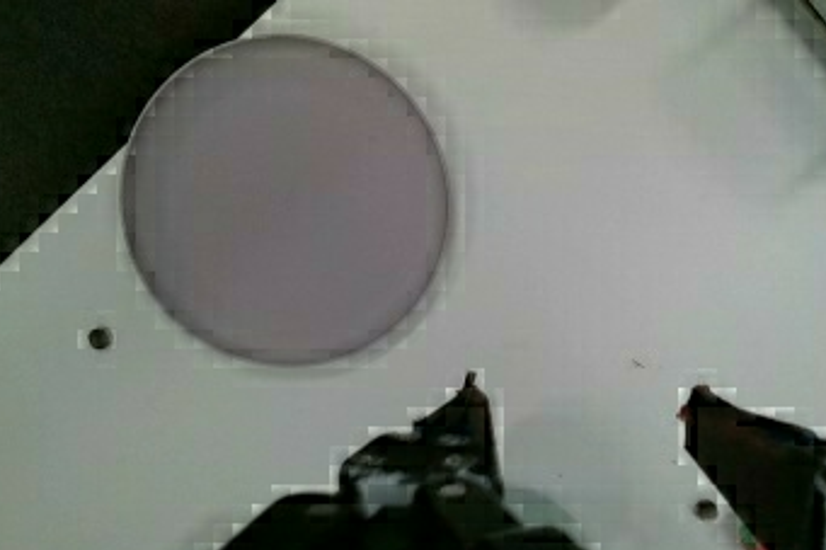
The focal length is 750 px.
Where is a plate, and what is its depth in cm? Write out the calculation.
Location: (287, 202)
Opposite edges: (122, 198), (449, 198)
Size in the image = 449 - 122 = 327 px
Actual size ≈ 23.6 cm
Depth = focal length * actual size / size in the image = 750 * 23.6 / 327 = 54.1 cm
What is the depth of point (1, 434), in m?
0.546
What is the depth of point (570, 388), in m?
0.571
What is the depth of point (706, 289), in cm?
57.8
